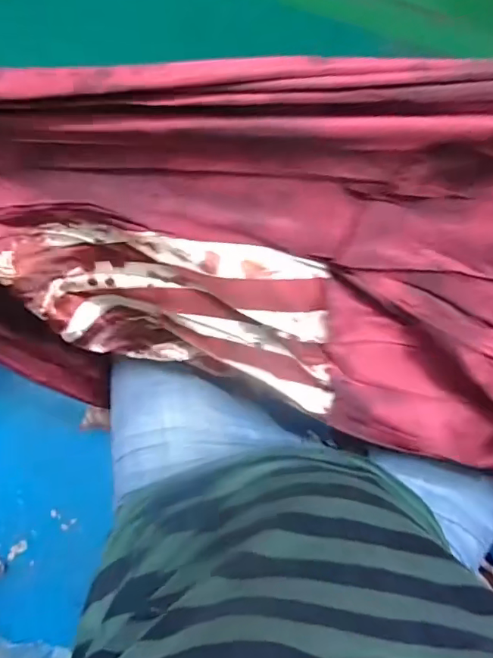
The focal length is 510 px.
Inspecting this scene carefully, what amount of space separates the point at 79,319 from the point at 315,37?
0.408m

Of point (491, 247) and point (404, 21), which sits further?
point (404, 21)

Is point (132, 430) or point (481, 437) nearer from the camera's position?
point (481, 437)

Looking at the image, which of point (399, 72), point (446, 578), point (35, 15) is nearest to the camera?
point (399, 72)

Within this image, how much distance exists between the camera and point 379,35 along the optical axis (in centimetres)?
54.0

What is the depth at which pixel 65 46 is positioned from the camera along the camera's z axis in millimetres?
555

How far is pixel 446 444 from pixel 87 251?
32.2 centimetres

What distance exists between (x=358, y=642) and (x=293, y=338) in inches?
7.11

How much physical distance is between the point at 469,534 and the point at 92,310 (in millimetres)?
456

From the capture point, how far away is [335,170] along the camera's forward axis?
0.949 ft

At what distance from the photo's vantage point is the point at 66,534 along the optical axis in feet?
3.719

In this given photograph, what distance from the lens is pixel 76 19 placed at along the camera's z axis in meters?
0.549

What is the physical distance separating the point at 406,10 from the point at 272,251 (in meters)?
0.378

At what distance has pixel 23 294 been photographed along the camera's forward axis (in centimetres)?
38.6

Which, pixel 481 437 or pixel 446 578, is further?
pixel 481 437

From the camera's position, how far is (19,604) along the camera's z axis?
1.119 meters

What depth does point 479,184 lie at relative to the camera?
11.65 inches

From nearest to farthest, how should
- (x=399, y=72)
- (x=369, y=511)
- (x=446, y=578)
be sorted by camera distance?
1. (x=399, y=72)
2. (x=446, y=578)
3. (x=369, y=511)

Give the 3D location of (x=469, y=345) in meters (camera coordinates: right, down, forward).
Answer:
(0.153, 0.010, 0.348)

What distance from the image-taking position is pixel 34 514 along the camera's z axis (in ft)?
3.708

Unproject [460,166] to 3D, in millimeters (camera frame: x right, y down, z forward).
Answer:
(126, -97, 290)

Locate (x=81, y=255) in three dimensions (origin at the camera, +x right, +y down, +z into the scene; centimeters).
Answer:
(-12.6, -5.8, 38.9)

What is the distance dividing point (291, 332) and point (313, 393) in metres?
0.087
